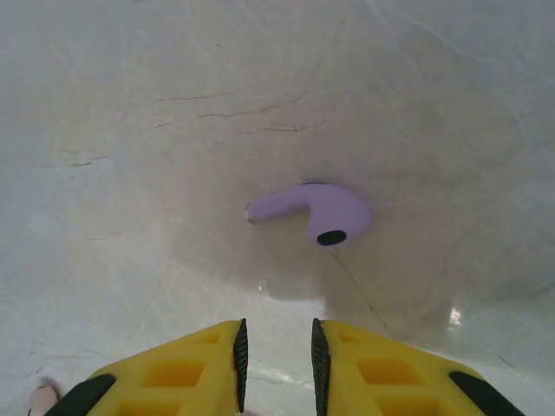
Q: Which one is less deep in the scene, the point at (x=530, y=262) or the point at (x=126, y=94)?
A: the point at (x=530, y=262)
Q: The purple earbud seen at (x=315, y=211) — depth?
A: about 3.5 in
Q: How far does the point at (x=58, y=96) lie from the point of view of this shot?
A: about 4.2 in
Q: Can you estimate how far the point at (x=126, y=94) is from the purple earbud seen at (x=315, y=211)?
A: about 2.5 in
Q: What's the depth of the point at (x=536, y=48) in this frame?
A: about 2.5 in
Q: what is distance of the point at (x=191, y=42) to the camera
A: about 3.4 in
Q: is the point at (x=433, y=304) closer than 8 in to the camera
A: yes
